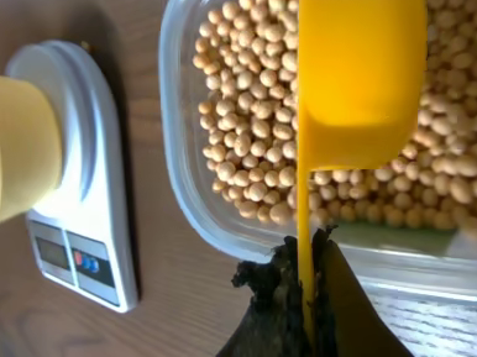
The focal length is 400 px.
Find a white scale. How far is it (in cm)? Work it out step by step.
Location: (78, 222)
Edge pixels: (55, 41), (90, 298)
Size in the image = sqrt((90 - 55)^2 + (298 - 41)^2) = 259 px
Physical size ≈ 21.9 cm
Depth = focal length * physical size / size in the image = 400 * 21.9 / 259 = 33.8 cm
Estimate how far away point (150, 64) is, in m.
0.293
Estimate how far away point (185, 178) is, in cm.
16.6
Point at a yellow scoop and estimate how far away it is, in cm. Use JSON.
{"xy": [363, 0], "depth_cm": 9.6}
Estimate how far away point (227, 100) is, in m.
0.169
